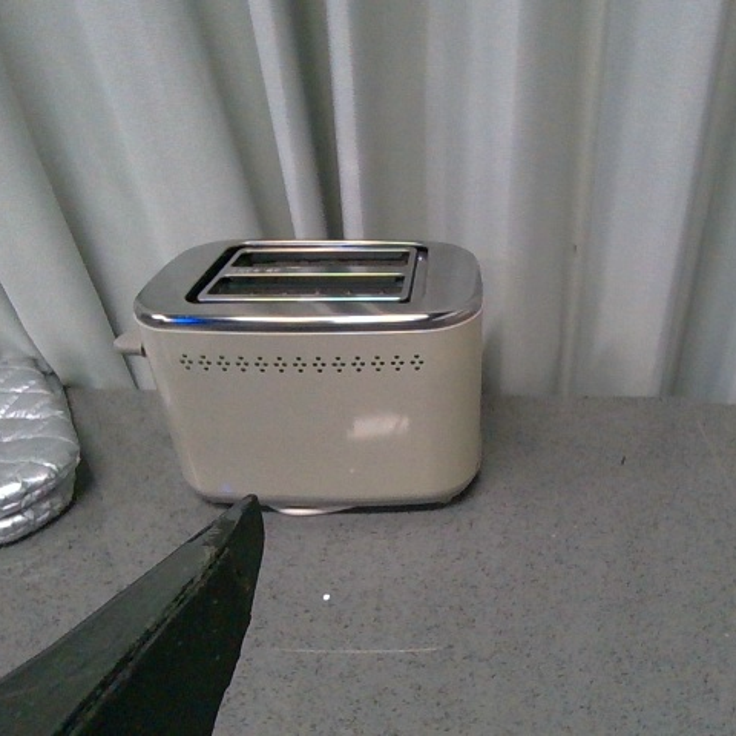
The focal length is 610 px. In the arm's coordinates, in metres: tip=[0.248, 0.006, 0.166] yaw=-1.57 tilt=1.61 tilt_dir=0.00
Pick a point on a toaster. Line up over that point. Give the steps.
Toaster: at (321, 376)
Spot straight below the gripper: below the image
Offset right in the image ≈ -0.102 m
Offset up in the image ≈ 0.294 m
Image right, in the arm's axes = (cos(yaw), sin(yaw)) = (cos(-1.57), sin(-1.57)) = (0.001, -1.000)
Image up, in the arm's axes = (-sin(yaw), cos(yaw)) = (1.000, 0.001)
Move = offset right · image right + offset up · image up = -0.102 · (0.001, -1.000) + 0.294 · (1.000, 0.001) = (0.294, 0.102) m
New position = tip + move = (0.248, 0.006) + (0.294, 0.102) = (0.542, 0.108) m
Distance to move = √(0.294² + 0.102²) = 0.311 m
Lined up before moving (within 0.02 m)? 0.311 ≥ 0.02, so no
